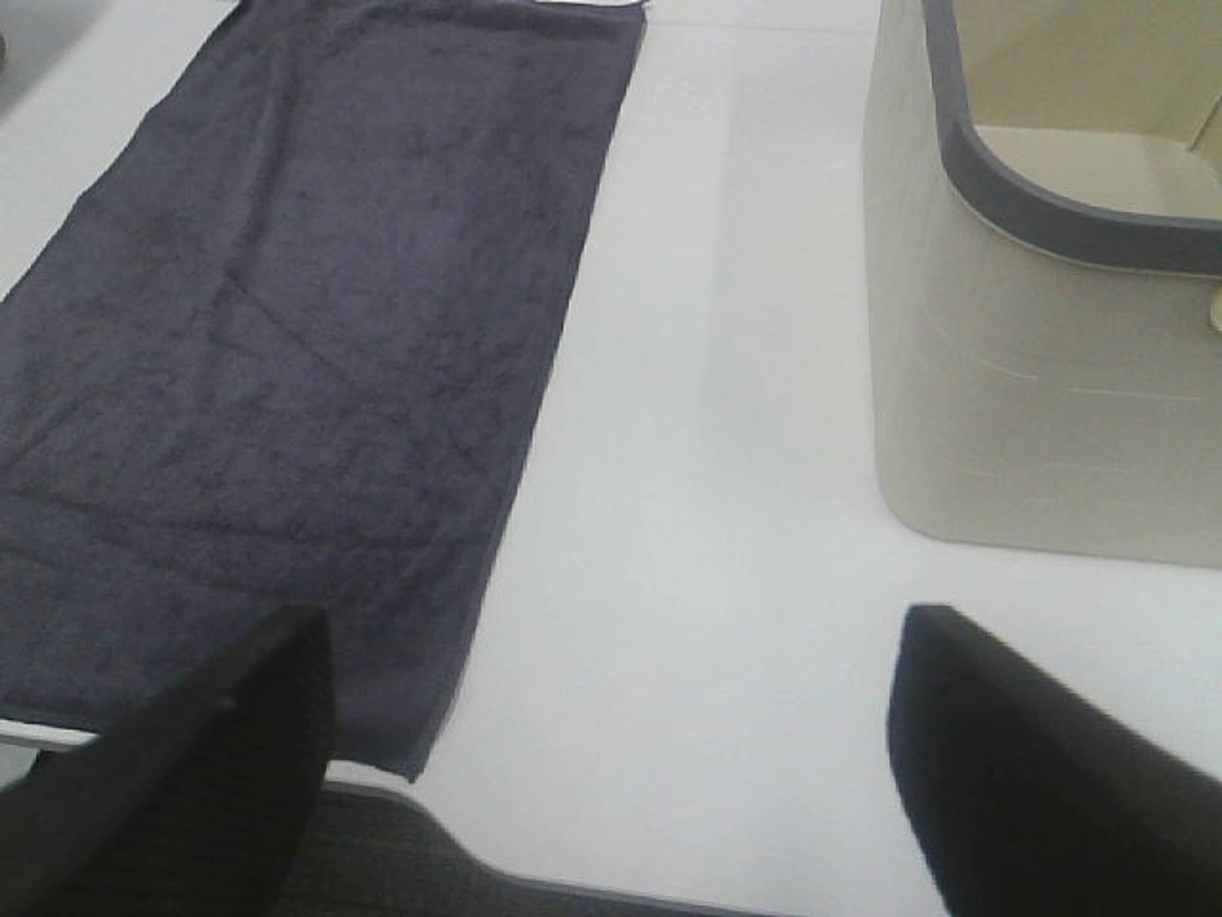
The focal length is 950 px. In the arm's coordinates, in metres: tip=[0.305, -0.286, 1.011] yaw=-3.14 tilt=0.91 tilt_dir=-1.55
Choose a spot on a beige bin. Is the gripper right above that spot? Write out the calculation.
Beige bin: at (1032, 365)
Going straight down, the gripper lands at: (605, 899)
Gap right in the picture: about 0.148 m
Gap up in the picture: about 0.157 m
Picture right, in the arm's axes = (cos(yaw), sin(yaw)) = (cos(-3.14), sin(-3.14)) = (-1.000, -0.002)
Picture up, in the arm's axes = (-sin(yaw), cos(yaw)) = (0.002, -1.000)
Move = gap right * picture right + gap up * picture up = 0.148 * (-1.000, -0.002) + 0.157 * (0.002, -1.000) = (-0.148, -0.157) m
Target = tip + move = (0.305, -0.286) + (-0.148, -0.157) = (0.157, -0.443) m
Distance to move = sqrt((-0.148)^2 + (-0.157)^2) = 0.216 m
Lined up (within 0.02 m)? 0.216 >= 0.02, so no
